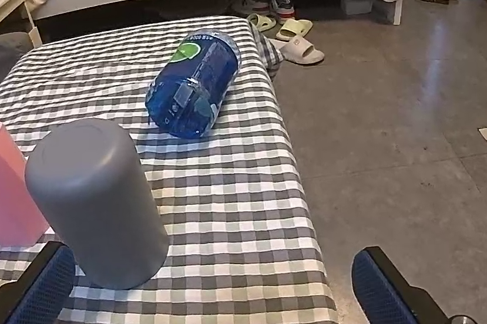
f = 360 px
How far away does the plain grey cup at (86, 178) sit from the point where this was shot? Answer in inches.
7.2 inches.

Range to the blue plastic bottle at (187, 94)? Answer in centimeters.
31.9 centimeters.

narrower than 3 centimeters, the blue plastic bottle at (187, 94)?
No.

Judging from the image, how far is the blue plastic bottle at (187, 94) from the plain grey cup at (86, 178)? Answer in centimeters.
15.7 centimeters.

